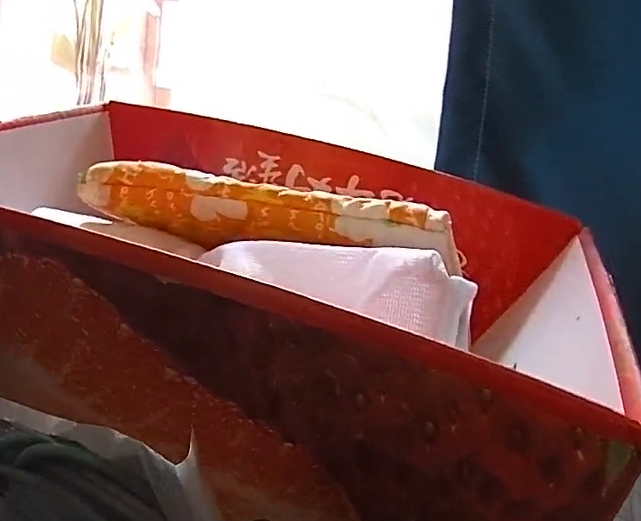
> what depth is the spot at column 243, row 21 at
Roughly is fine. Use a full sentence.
Looking through the camera, the spot at column 243, row 21 is about 78in away.
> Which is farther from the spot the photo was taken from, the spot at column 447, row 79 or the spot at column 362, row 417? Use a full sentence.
Of the spot at column 447, row 79 and the spot at column 362, row 417, the more remote from the camera is the spot at column 447, row 79.
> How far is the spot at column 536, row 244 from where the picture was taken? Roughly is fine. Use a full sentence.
The range from the camera to the spot at column 536, row 244 is 14in.
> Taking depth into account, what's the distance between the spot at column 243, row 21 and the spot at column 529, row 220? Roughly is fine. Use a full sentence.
The straight-line distance between the spot at column 243, row 21 and the spot at column 529, row 220 is 72in.
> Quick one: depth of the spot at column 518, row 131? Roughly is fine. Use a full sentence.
Measured from the camera, the spot at column 518, row 131 is 18in away.
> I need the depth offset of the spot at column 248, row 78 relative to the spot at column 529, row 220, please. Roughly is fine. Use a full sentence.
The extra depth of the spot at column 248, row 78 over the spot at column 529, row 220 is 67in.
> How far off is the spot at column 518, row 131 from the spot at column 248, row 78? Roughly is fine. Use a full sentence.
The vector from the spot at column 248, row 78 to the spot at column 518, row 131 has a length of 67in.
